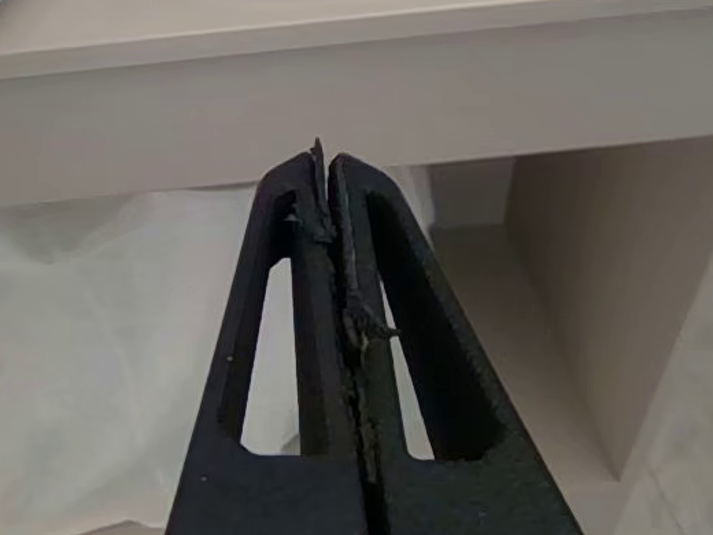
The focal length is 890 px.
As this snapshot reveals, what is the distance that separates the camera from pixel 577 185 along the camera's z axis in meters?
0.817

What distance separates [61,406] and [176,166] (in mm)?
316

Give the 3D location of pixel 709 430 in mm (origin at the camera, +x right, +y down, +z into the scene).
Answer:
(486, 225, 1316)

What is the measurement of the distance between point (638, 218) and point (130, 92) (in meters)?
0.431

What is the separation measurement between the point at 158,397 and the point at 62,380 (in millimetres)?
78

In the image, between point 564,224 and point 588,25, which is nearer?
point 588,25

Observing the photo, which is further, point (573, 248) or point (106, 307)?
point (573, 248)

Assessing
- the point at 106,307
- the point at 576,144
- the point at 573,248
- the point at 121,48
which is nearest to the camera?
the point at 121,48

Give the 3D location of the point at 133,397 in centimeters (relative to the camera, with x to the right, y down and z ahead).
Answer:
(-18.0, 10.3, 70.3)

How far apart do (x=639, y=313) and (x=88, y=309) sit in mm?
427

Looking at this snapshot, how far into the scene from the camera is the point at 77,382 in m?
0.694

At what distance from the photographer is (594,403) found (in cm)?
83.5

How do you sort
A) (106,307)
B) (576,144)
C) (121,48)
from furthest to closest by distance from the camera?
1. (106,307)
2. (576,144)
3. (121,48)

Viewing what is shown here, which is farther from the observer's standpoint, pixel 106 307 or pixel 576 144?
pixel 106 307

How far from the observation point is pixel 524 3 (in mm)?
437

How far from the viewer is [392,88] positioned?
46.3cm

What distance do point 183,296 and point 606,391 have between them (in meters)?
0.387

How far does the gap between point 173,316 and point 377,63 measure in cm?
30.0

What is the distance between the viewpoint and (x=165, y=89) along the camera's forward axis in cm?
43.6

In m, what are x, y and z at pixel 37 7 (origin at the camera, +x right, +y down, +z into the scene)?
(-0.161, -0.131, 0.429)

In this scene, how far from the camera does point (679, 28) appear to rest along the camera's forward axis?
0.471m

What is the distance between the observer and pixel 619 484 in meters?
0.810

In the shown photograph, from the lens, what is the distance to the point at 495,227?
1.021 m
